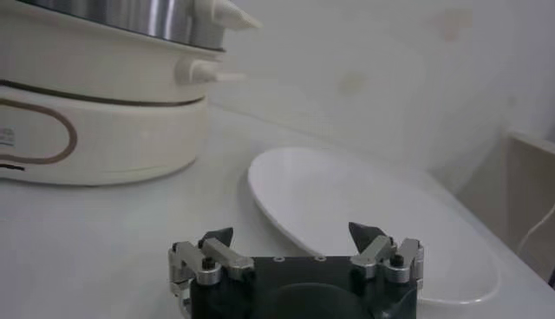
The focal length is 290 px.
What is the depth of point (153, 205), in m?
0.283
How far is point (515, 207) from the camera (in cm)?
72.9
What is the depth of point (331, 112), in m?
0.683
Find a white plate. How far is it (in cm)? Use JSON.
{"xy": [318, 190], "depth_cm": 41.2}
